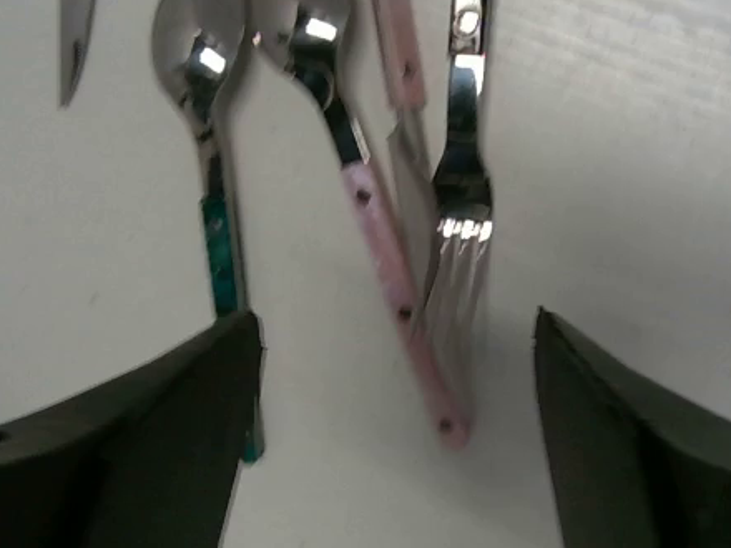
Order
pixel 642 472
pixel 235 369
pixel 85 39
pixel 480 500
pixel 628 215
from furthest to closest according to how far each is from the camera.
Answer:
pixel 85 39, pixel 480 500, pixel 628 215, pixel 235 369, pixel 642 472

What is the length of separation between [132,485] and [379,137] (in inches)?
6.96

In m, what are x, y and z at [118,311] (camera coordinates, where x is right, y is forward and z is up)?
(-0.110, 0.304, -0.017)

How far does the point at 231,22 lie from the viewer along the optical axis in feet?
0.81

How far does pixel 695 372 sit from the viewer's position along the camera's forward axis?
0.714 feet

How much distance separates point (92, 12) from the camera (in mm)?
276

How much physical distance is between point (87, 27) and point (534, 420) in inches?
9.54

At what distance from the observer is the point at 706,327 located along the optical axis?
0.21 m

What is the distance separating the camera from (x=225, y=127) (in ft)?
0.86

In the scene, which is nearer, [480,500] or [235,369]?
[235,369]

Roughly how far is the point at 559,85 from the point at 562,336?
0.12 metres

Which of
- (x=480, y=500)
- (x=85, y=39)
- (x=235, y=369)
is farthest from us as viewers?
(x=85, y=39)

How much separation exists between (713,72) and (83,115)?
9.83 inches

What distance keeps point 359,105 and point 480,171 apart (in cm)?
5.3

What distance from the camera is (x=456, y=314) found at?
24.2cm

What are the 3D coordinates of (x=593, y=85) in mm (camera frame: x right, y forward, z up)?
(77, 210, 63)

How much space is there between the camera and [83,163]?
294 millimetres

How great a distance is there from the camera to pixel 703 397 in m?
0.22

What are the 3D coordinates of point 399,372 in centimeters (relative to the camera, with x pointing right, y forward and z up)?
(1.4, 25.9, -3.9)

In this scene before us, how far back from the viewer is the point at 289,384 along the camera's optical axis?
0.28m

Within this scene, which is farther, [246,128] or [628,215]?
[246,128]

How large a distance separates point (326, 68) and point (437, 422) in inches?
5.49

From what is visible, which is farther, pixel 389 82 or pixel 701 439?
pixel 389 82
